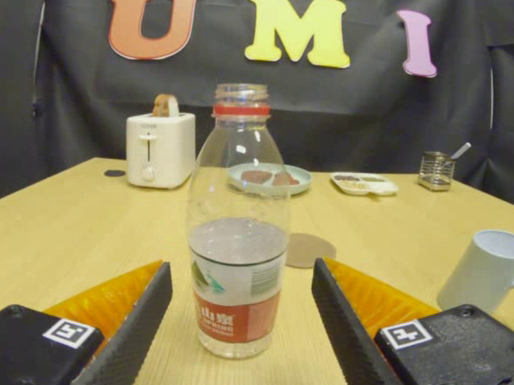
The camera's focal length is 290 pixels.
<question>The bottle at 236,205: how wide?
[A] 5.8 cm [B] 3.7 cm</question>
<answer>A</answer>
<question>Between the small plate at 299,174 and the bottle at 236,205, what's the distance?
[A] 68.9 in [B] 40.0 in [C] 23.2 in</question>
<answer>C</answer>
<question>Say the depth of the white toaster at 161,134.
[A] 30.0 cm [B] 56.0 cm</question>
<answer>B</answer>
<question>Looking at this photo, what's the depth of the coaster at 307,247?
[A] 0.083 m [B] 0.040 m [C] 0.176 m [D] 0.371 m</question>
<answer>D</answer>
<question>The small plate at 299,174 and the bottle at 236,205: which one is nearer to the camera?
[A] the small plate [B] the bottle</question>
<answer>B</answer>
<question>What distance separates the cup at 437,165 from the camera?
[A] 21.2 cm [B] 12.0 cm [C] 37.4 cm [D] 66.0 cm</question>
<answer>D</answer>
